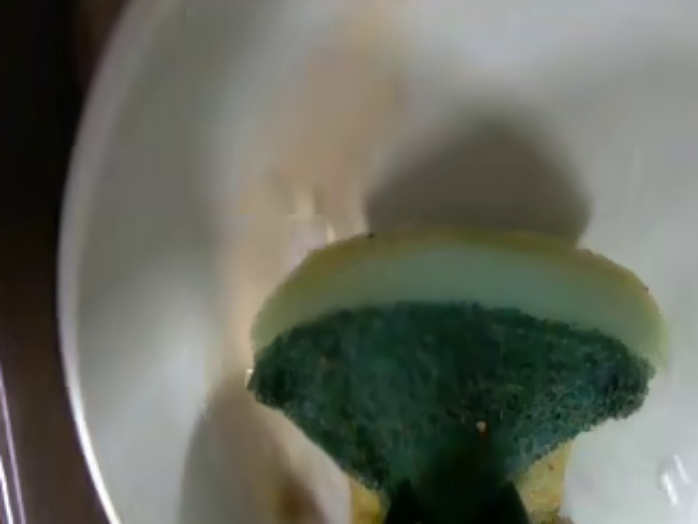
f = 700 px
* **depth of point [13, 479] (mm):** 144
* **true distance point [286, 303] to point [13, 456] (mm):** 78
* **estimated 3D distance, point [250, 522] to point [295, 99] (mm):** 71
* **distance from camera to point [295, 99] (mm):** 107
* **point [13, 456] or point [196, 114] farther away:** point [13, 456]
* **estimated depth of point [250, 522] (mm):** 123
